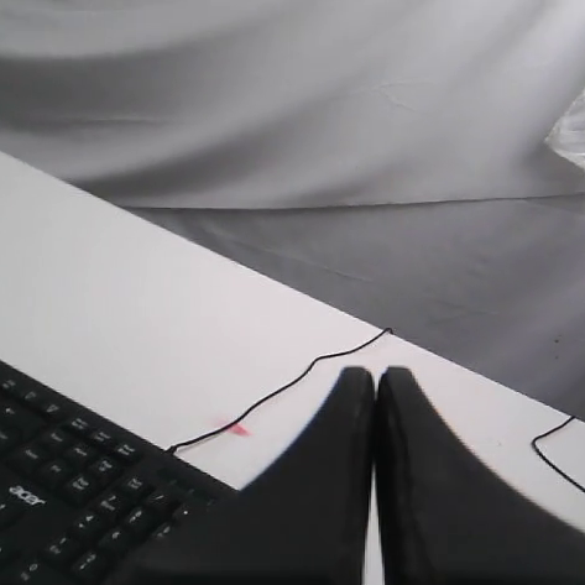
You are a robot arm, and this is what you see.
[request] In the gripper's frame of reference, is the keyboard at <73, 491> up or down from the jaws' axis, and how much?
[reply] Down 17.1 cm.
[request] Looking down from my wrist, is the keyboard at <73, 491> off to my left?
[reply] Yes.
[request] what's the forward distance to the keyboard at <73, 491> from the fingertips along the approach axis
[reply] Approximately 19.2 cm.
